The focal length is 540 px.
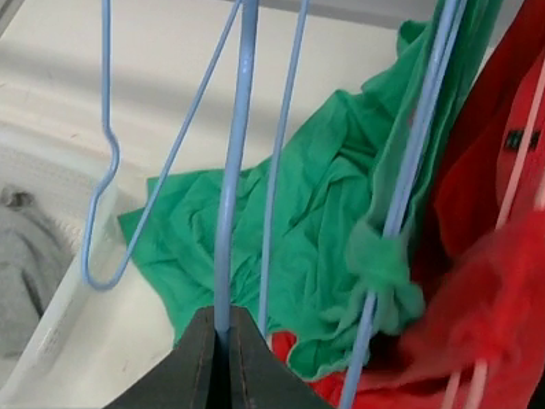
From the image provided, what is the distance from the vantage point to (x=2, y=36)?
80.3cm

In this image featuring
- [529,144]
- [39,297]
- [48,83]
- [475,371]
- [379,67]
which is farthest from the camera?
[48,83]

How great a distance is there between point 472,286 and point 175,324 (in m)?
0.407

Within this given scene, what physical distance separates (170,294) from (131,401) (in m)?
0.502

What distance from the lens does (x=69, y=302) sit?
1.594ft

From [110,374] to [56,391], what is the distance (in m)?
0.064

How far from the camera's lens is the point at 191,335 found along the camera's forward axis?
116 mm

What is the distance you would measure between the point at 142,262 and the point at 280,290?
0.169 m

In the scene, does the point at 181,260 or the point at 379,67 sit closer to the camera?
the point at 181,260

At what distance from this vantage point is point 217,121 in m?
0.680

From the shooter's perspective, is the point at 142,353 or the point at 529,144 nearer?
the point at 529,144

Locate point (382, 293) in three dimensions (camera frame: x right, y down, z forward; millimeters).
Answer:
(43, 35, 212)

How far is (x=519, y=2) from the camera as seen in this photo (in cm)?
65.0

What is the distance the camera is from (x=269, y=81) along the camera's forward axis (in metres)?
0.696

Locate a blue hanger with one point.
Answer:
[239,128]

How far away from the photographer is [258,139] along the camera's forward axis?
2.163 feet

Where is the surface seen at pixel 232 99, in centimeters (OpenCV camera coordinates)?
(-5.2, -13.1, 69.1)

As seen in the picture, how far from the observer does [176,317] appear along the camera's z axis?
553 millimetres
